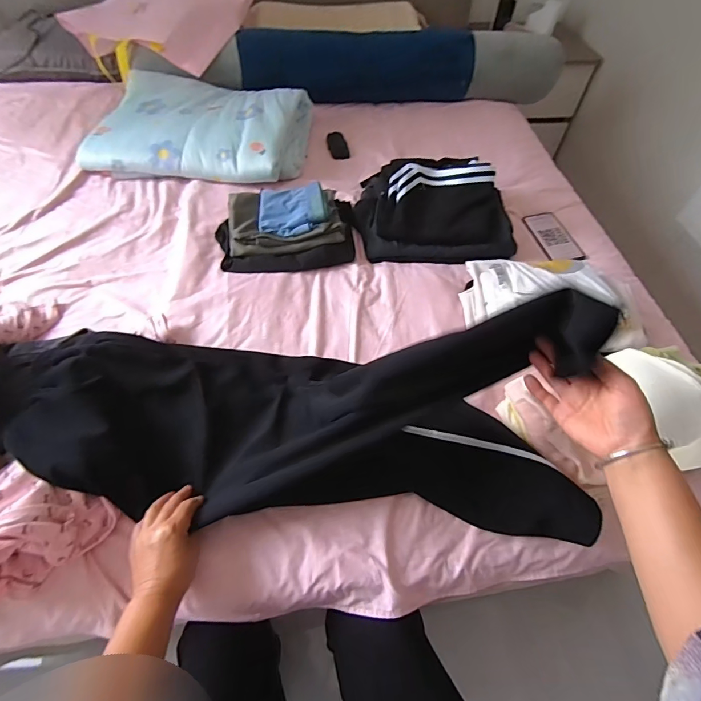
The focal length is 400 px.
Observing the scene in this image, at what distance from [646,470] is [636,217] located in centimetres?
137.8

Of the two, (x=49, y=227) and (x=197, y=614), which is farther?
(x=49, y=227)

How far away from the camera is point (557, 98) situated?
183.3cm

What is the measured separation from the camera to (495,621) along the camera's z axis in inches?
41.41

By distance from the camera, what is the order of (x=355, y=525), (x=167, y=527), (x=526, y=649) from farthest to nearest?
(x=526, y=649) → (x=355, y=525) → (x=167, y=527)

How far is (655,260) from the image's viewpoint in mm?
1311

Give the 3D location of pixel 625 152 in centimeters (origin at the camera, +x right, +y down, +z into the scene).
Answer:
(115.3, -82.8, 169.2)

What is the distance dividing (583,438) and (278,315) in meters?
0.530

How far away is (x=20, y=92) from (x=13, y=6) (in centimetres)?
53.8

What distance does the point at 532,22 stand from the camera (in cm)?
168.6

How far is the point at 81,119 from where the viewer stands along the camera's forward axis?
1.160 m

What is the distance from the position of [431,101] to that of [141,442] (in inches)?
50.28

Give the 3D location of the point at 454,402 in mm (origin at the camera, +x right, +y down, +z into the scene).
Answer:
(161, 80, 623)

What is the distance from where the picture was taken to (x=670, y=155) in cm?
144.8

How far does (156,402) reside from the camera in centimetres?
60.2

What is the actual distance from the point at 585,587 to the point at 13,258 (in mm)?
1481

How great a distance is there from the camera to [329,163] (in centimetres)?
109.1

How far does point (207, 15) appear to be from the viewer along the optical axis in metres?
1.117

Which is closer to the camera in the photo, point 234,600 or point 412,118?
point 234,600

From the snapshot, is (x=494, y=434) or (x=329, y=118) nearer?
(x=494, y=434)

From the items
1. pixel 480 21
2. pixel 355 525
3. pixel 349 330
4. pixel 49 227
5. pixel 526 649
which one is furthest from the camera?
pixel 480 21

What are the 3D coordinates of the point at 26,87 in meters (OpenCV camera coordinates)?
(-1.002, -0.813, 1.251)

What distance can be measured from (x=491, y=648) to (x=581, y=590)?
0.905 ft
